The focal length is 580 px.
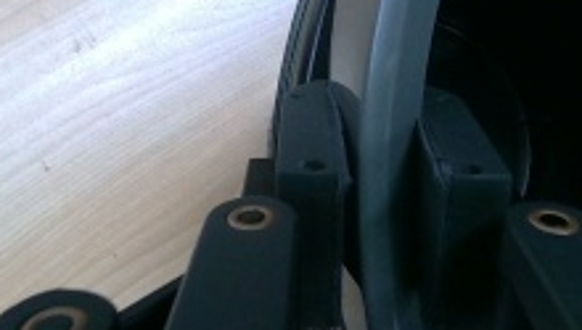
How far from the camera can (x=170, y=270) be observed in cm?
38.6

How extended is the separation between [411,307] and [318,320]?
16 mm

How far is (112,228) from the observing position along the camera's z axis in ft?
1.25

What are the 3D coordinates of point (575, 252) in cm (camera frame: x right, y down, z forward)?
(3.4, 1.0, 6.7)

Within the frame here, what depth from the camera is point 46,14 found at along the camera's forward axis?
1.203 ft

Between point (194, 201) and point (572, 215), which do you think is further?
point (194, 201)

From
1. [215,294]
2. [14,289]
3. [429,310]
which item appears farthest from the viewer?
[14,289]

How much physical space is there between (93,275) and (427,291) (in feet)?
1.09

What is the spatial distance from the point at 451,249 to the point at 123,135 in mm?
326

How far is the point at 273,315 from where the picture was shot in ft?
0.20

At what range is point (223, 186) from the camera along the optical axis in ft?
1.27

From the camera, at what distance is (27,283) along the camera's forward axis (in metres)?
0.37

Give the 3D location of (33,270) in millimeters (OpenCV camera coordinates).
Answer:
(-161, 65, 374)

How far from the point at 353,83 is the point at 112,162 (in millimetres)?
311

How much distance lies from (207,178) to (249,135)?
4.0 centimetres

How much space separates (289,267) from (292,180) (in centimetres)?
1.7

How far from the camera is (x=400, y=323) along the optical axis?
0.09 meters

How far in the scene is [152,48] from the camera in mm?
377

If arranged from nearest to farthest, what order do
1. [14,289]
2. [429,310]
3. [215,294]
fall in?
1. [215,294]
2. [429,310]
3. [14,289]

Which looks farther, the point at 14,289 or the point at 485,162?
the point at 14,289

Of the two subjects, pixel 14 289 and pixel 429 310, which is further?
pixel 14 289

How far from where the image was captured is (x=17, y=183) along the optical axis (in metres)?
0.37

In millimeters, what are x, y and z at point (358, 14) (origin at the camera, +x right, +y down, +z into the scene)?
(11, -25, 92)
